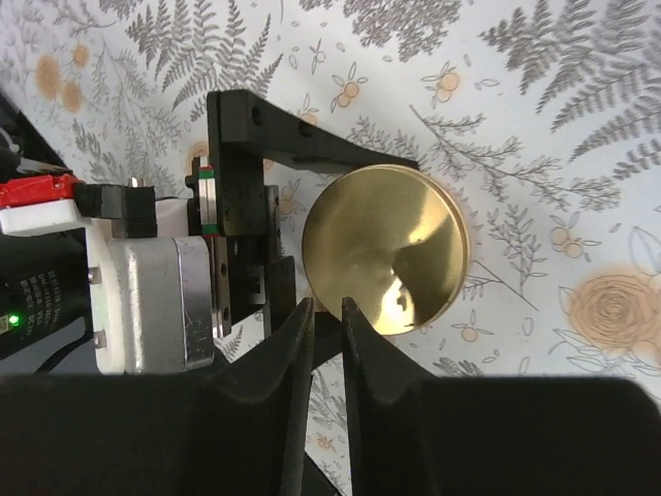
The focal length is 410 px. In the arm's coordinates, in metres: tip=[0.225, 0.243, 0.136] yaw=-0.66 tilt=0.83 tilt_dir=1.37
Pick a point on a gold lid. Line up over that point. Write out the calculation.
Gold lid: at (386, 245)
Going straight down, the gripper lands at: (377, 276)
Offset right in the image ≈ 0.005 m
Offset up in the image ≈ 0.015 m
Image right, in the arm's axes = (cos(yaw), sin(yaw)) = (cos(-0.66), sin(-0.66)) = (0.790, -0.613)
Image up, in the arm's axes = (-sin(yaw), cos(yaw)) = (0.613, 0.790)
Move = offset right × image right + offset up × image up = 0.005 × (0.790, -0.613) + 0.015 × (0.613, 0.790) = (0.013, 0.009) m
New position = tip + move = (0.225, 0.243) + (0.013, 0.009) = (0.238, 0.252) m
Length of the move = √(0.013² + 0.009²) = 0.016 m
Already lined up (within 0.02 m)? 0.016 < 0.02, so yes
